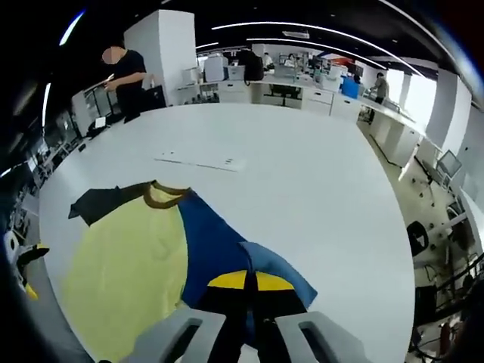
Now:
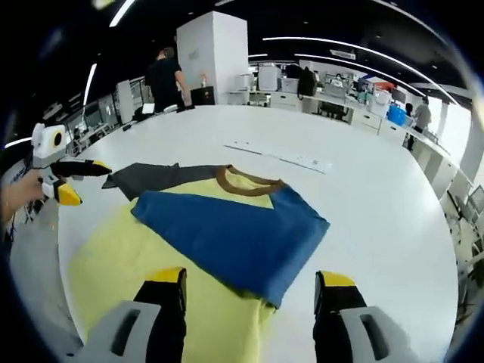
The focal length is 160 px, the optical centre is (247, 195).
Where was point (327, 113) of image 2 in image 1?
[280, 93]
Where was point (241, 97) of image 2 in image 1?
[191, 90]
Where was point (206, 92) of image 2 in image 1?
[155, 92]
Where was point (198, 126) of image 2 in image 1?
[138, 139]
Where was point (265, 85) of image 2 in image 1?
[211, 76]
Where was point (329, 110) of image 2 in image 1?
[281, 90]
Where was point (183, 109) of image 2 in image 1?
[130, 118]
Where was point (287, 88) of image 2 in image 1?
[234, 75]
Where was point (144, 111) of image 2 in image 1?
[96, 125]
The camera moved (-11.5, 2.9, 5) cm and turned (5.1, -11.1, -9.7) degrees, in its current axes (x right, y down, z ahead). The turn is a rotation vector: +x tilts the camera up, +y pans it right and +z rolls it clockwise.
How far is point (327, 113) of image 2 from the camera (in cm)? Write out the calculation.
Match in image 1: (280, 93)
Lens distortion: too large to triangulate
Depth by eye ≈ 255.1 cm
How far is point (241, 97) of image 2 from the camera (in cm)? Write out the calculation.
Match in image 1: (191, 90)
Lens distortion: too large to triangulate
Depth by eye ≈ 242.5 cm
